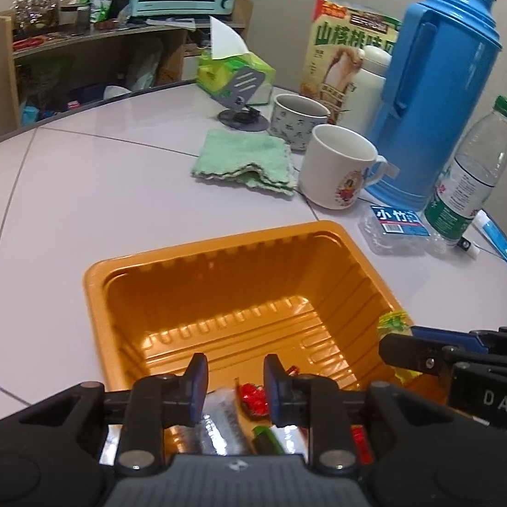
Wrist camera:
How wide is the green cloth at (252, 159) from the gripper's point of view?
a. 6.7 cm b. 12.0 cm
b. 12.0 cm
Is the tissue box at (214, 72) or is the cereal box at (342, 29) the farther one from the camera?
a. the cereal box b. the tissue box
b. the tissue box
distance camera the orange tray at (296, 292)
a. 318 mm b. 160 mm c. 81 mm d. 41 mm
a. 318 mm
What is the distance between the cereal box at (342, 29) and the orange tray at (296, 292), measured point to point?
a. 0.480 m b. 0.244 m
a. 0.480 m
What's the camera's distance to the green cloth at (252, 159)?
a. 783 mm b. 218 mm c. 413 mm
c. 413 mm
